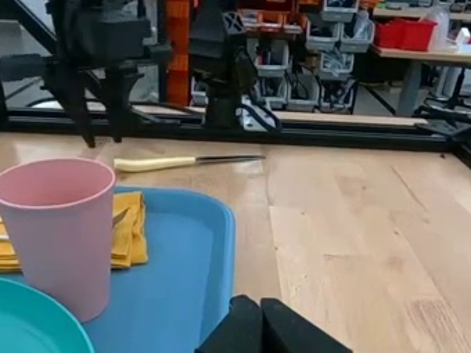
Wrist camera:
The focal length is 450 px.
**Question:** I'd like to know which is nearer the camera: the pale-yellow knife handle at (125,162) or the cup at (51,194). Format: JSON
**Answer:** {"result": "cup"}

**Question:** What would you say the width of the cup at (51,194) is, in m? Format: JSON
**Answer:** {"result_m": 0.068}

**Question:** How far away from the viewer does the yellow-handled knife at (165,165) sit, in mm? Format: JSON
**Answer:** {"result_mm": 619}

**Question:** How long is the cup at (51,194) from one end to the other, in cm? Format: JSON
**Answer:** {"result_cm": 10.4}

